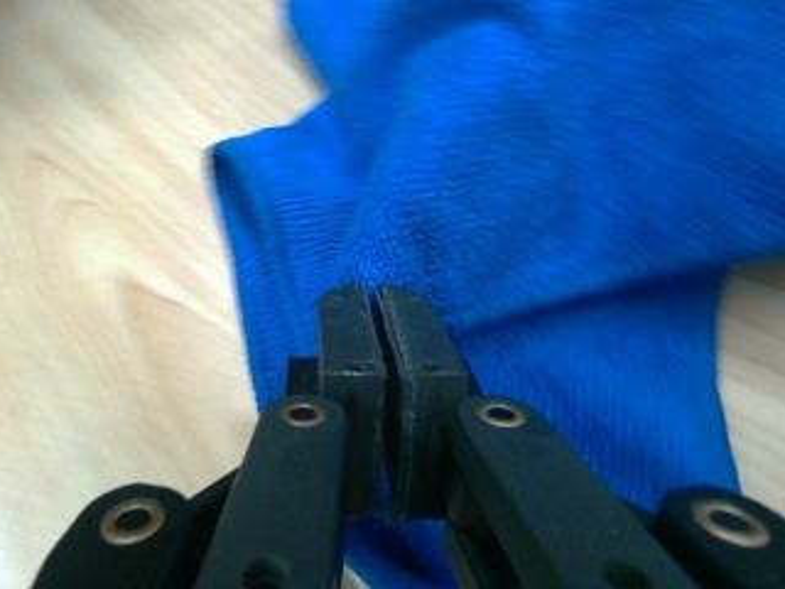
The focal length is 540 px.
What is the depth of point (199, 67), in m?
0.20
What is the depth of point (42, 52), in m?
0.22
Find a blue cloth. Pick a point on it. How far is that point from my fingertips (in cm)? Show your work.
Where the fingertips would meet: pixel (364, 325), depth ≈ 11.2 cm
Blue cloth: pixel (553, 153), depth ≈ 13.2 cm
Ahead = object depth − fingertip depth = 13.2 − 11.2 = 2.0 cm
Right of the fingertips ≈ 4.8 cm
Down from the fingertips ≈ -4.1 cm
Distance = √(ahead² + right² + down²) = √(2.0² + 4.8² + (-4.1)²) = 6.6 cm
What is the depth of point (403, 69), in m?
0.17
